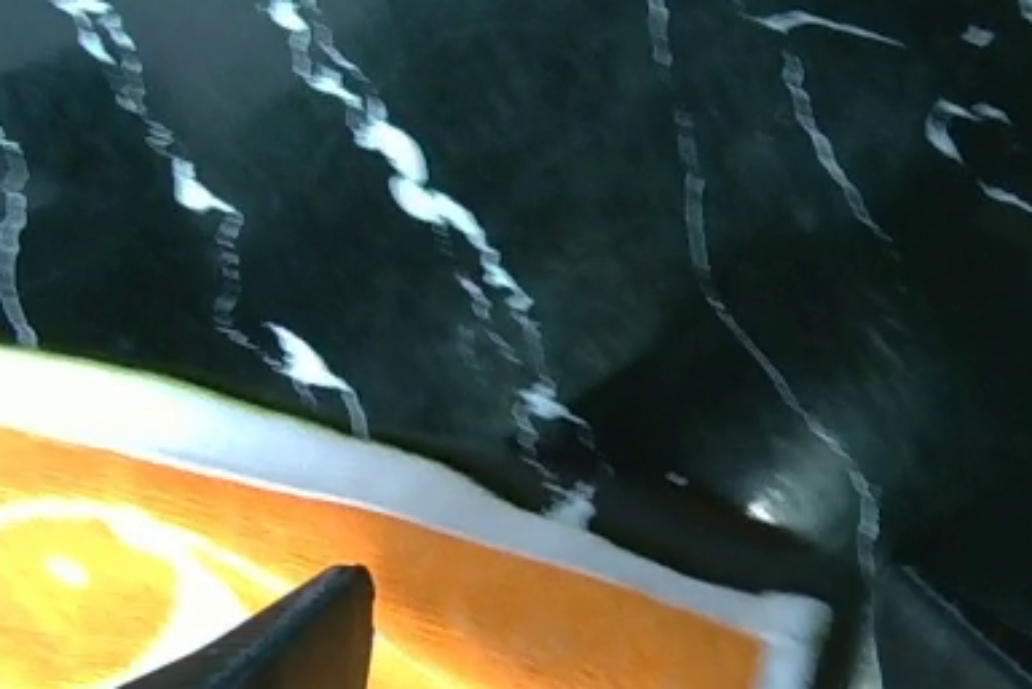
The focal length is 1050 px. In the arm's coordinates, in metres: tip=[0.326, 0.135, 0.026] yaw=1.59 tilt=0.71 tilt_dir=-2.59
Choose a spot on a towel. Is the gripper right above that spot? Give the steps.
Towel: pixel (20, 526)
Going straight down, the gripper lands at: (663, 559)
Gap right in the image ≈ -0.133 m
Gap up in the image ≈ -0.008 m (measured parallel to the ground, though from here the point appears above the landing spot)
Image right, in the arm's axes = (cos(yaw), sin(yaw)) = (cos(1.59), sin(1.59)) = (-0.019, 1.000)
Image up, in the arm's axes = (-sin(yaw), cos(yaw)) = (-1.000, -0.019)
Move = gap right × image right + gap up × image up = -0.133 × (-0.019, 1.000) + (-0.008) × (-1.000, -0.019) = (0.011, -0.133) m
Target = tip + move = (0.326, 0.135) + (0.011, -0.133) = (0.337, 0.002) m
Length of the move = √(0.011² + (-0.133)²) = 0.133 m
Lined up (within 0.02 m)? 0.133 ≥ 0.02, so no
